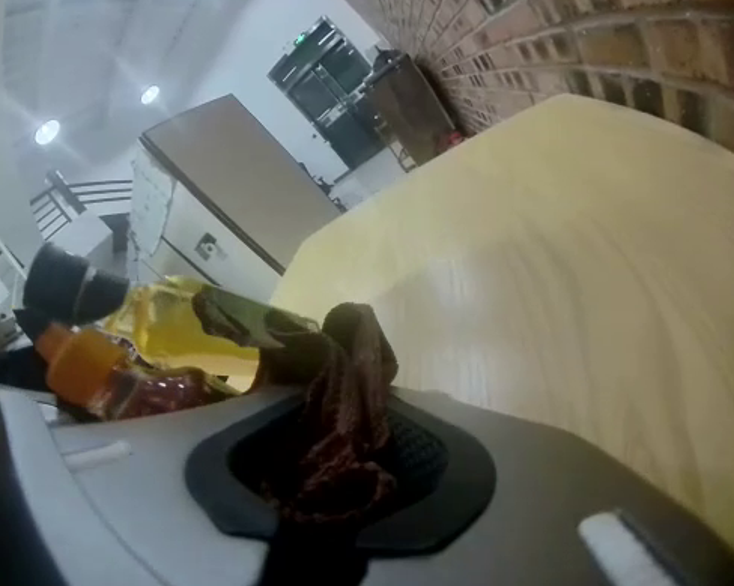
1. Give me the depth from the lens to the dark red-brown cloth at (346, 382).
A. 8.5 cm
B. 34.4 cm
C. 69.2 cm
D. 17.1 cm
A
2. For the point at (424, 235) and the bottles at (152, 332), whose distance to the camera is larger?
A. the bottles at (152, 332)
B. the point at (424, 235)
B
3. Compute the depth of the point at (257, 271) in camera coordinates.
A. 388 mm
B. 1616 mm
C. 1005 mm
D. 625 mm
B
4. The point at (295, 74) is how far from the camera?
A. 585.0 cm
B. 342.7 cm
B
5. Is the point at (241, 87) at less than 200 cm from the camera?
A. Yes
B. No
B
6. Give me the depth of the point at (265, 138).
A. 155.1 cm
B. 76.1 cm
A
